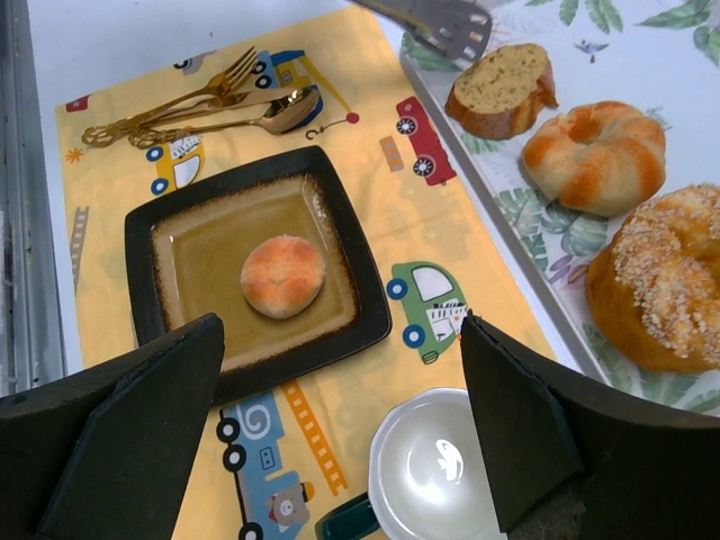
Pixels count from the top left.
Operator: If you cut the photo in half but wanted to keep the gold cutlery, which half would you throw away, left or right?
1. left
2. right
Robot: 2
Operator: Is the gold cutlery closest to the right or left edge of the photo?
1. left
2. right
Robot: 1
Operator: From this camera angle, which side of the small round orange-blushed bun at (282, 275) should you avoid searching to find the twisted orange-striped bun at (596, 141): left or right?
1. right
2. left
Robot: 2
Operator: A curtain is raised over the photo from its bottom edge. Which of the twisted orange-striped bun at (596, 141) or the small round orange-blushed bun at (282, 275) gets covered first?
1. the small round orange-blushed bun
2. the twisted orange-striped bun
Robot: 1
